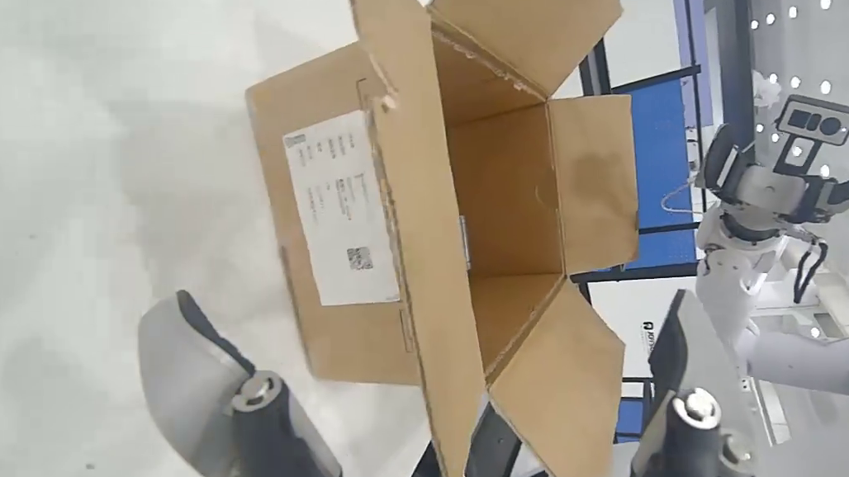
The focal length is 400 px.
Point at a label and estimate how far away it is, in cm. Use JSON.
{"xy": [330, 154], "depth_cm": 26.4}
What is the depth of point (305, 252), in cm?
29.2
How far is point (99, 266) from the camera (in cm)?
20.1
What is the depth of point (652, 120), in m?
2.760
